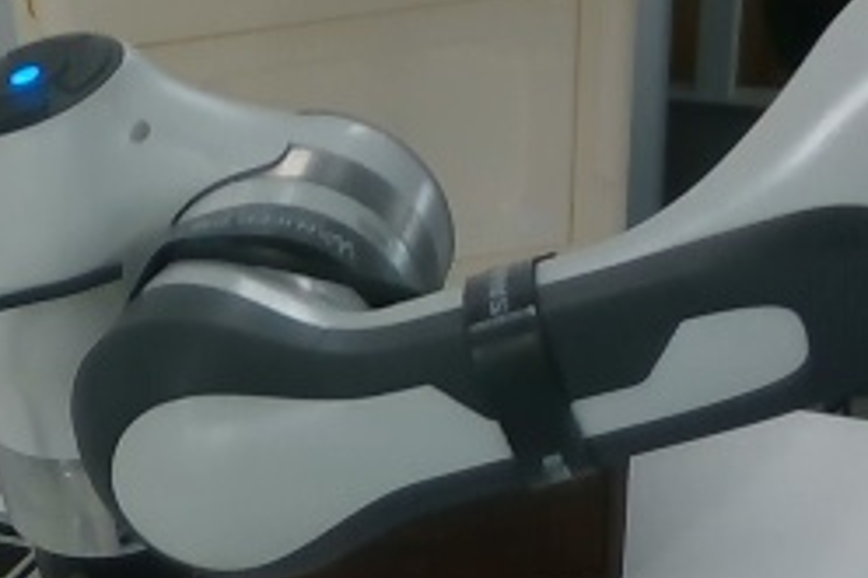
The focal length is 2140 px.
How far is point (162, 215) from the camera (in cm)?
72.2
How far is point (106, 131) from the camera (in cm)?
70.1
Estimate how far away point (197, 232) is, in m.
0.69
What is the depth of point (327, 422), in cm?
63.0
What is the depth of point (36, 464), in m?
0.78
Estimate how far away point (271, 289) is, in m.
0.65
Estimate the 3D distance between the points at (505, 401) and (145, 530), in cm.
12.1
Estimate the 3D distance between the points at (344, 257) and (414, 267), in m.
0.04
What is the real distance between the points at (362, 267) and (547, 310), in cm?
9.1
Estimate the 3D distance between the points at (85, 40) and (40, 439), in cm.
14.1
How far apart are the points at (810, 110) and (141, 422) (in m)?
0.21
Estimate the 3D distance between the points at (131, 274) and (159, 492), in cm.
11.2
